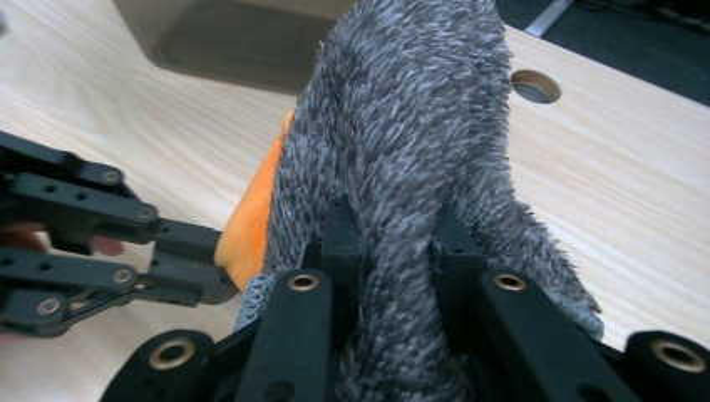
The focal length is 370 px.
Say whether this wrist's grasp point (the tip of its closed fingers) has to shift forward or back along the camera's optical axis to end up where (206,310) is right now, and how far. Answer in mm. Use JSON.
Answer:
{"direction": "forward", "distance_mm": 97}

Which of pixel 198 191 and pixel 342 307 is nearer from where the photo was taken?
pixel 342 307

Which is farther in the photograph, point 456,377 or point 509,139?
point 509,139

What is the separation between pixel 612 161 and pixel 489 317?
1.022 ft

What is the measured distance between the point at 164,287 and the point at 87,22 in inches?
12.96

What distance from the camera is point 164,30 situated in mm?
282

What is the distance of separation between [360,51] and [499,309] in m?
0.068

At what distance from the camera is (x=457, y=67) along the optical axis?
0.090 m

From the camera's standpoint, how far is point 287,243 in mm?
95

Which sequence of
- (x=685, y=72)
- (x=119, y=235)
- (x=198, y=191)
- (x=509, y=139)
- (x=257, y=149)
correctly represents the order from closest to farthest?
(x=119, y=235) → (x=198, y=191) → (x=257, y=149) → (x=509, y=139) → (x=685, y=72)

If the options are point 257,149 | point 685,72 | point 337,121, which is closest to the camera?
point 337,121

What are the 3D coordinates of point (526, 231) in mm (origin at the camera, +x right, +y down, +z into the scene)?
(46, 8, 97)

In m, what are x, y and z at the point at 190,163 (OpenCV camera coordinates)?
(-0.120, -0.027, 0.266)

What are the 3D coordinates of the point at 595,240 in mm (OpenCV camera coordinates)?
(172, 28, 259)

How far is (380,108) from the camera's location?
87 mm

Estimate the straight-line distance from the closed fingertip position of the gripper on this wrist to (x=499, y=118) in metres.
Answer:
0.048

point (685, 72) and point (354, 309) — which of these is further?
point (685, 72)

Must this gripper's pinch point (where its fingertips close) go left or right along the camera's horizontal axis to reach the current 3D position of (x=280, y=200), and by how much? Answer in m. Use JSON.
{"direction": "left", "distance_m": 0.028}

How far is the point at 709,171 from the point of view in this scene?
307 millimetres

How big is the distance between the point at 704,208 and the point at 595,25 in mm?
1741

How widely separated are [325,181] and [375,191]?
0.017 metres

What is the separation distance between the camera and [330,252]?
7.5 cm

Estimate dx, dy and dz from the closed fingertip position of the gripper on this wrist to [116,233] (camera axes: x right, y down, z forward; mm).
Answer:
(-114, 8, 48)

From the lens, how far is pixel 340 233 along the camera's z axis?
0.082m

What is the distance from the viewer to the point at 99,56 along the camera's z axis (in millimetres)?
321

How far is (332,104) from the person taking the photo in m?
0.096

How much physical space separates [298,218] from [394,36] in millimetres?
53
